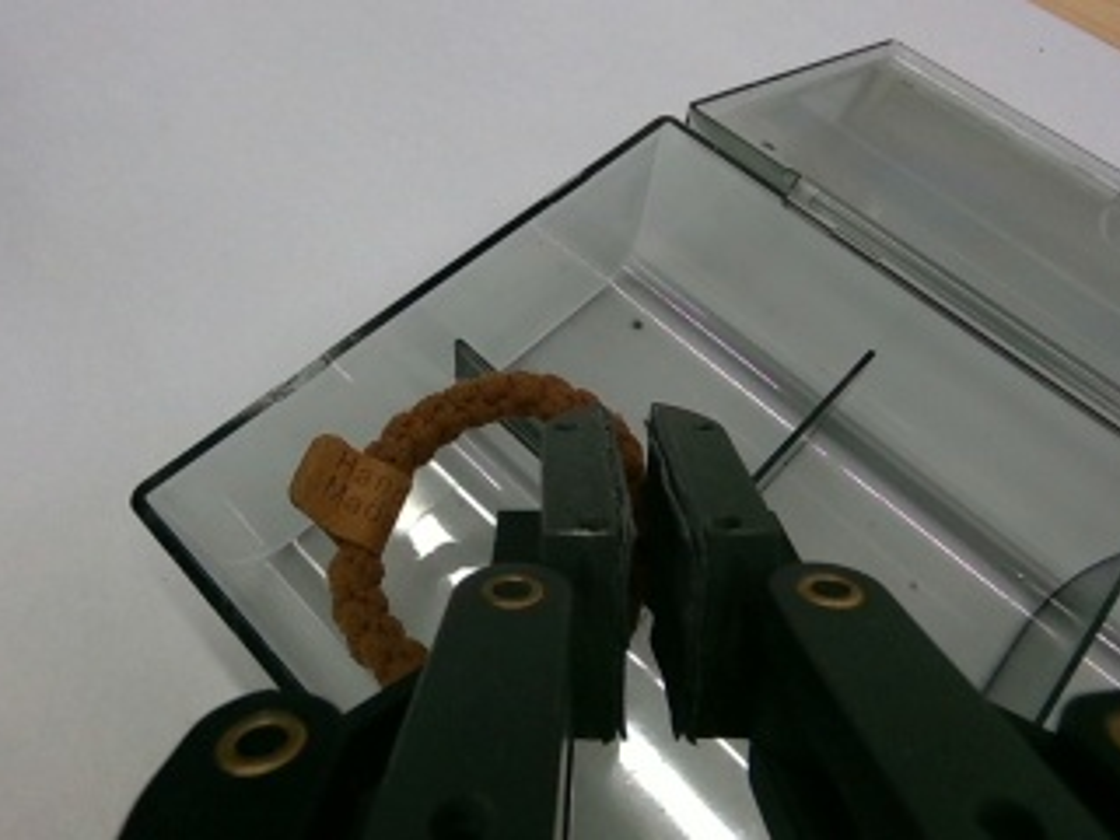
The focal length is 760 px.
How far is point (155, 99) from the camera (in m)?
0.21
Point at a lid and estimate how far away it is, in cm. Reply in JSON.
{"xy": [1065, 253], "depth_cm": 20.2}
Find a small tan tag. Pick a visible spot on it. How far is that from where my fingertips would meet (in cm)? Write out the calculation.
Where the fingertips would meet: at (621, 478), depth ≈ 11.2 cm
Small tan tag: at (348, 491), depth ≈ 9.6 cm
Ahead = object depth - fingertip depth = 9.6 - 11.2 = -1.6 cm
Right of the fingertips ≈ -3.6 cm
Down from the fingertips ≈ 0.1 cm
Distance = √(ahead² + right² + down²) = √((-1.6)² + (-3.6)² + 0.1²) = 3.9 cm
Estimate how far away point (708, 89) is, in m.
0.23
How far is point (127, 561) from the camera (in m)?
0.15
